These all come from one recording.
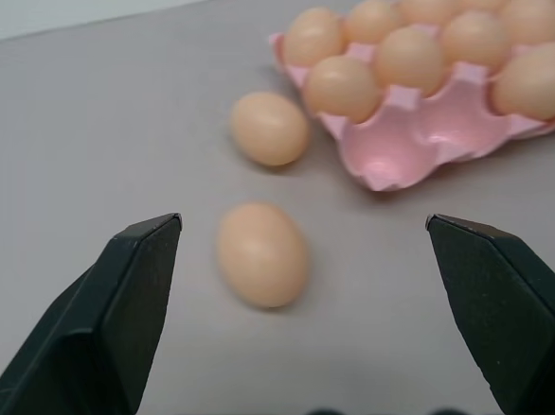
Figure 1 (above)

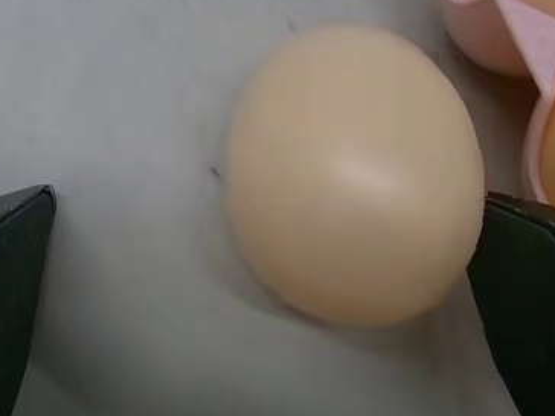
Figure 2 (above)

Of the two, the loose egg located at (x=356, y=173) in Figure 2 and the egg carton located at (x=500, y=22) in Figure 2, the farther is the egg carton.
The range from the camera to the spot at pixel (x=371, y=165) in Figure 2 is 3.2 inches.
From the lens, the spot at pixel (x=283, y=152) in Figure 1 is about 7.8 inches away.
